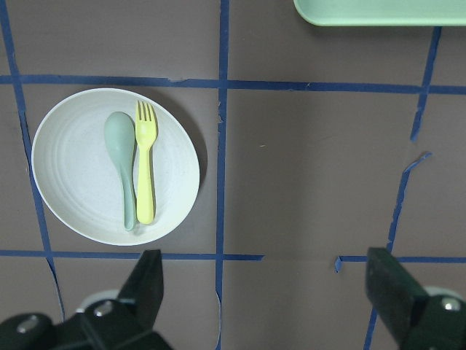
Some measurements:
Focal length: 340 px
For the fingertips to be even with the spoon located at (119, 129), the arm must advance 25 cm.
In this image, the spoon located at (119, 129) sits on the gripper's left.
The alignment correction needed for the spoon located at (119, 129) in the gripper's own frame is 16 cm left and 4 cm up.
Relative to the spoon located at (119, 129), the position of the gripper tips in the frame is lower.
